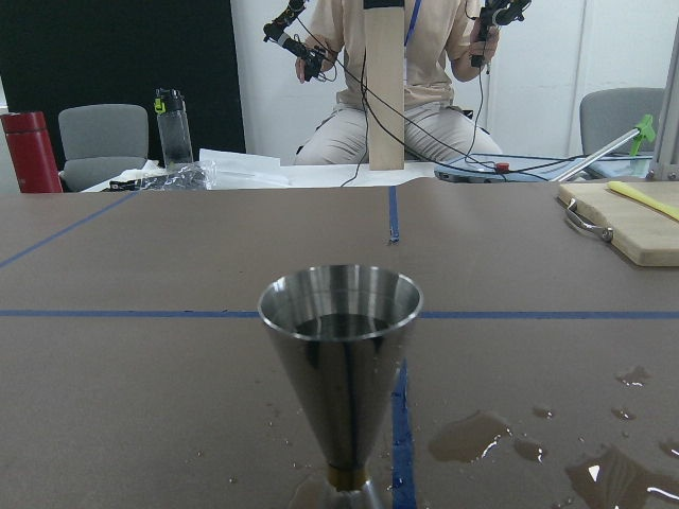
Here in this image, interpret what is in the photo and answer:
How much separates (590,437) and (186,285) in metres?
0.33

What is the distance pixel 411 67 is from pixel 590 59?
4.130 ft

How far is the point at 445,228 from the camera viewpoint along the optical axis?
1.804 ft

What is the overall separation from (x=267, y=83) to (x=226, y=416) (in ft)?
8.01

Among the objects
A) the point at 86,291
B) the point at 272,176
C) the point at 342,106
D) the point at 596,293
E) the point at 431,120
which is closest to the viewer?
the point at 596,293

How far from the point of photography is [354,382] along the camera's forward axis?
0.13 m

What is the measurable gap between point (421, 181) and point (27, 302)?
520 millimetres

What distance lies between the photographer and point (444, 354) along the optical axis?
321 millimetres

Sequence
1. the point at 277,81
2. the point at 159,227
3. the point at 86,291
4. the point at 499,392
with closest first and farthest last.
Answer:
the point at 499,392 → the point at 86,291 → the point at 159,227 → the point at 277,81

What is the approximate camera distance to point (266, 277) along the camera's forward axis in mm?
449

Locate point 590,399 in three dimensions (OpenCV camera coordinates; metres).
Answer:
(0.139, 0.079, 0.274)

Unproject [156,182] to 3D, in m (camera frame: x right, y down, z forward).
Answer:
(-0.386, -0.157, 1.038)

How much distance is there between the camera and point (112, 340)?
35.8cm

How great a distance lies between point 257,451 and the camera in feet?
0.82

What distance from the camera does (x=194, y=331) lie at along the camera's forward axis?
14.38 inches

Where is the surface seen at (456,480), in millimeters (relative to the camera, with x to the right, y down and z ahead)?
(53, 102, 226)

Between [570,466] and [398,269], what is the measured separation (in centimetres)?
24.3

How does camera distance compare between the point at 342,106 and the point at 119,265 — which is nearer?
the point at 119,265

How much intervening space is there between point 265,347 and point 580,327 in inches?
8.65

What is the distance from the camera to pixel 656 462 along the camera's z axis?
0.752 ft

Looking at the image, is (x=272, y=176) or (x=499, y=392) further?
(x=272, y=176)

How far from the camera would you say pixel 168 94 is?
115.2 centimetres

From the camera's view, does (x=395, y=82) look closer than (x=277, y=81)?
Yes
